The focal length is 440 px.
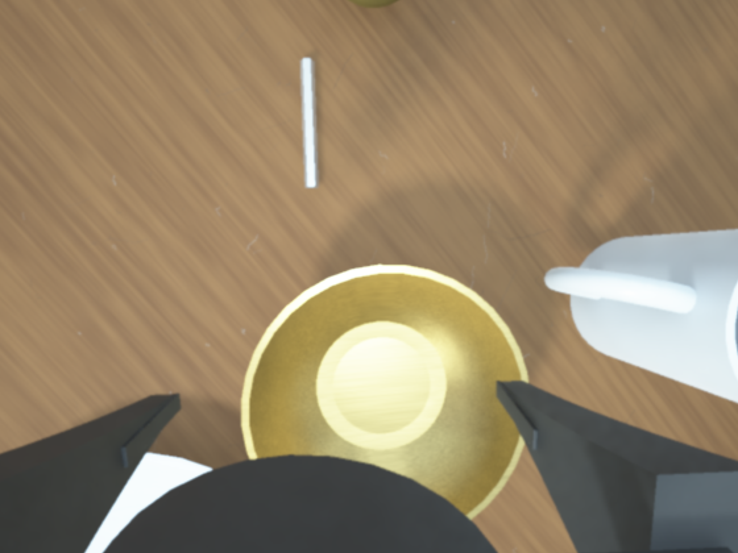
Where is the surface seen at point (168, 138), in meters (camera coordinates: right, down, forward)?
(-0.099, -0.068, 0.223)

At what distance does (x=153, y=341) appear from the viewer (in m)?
0.226

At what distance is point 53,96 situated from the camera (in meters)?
0.219

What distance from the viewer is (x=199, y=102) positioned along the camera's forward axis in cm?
22.3

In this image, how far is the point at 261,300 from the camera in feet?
0.751

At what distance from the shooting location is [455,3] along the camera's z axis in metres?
0.229

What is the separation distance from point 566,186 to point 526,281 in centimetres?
5.5

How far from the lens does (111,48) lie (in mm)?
220

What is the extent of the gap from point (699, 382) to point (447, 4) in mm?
208

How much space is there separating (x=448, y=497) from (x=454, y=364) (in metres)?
0.063

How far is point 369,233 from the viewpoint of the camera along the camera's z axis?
23.1 cm

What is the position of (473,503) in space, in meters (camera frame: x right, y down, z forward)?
(0.048, 0.104, 0.200)

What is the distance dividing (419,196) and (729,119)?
17.6 cm

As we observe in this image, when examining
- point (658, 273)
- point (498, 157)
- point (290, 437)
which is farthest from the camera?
point (498, 157)

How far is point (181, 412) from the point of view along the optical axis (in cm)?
22.9

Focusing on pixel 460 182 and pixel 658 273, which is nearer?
pixel 658 273
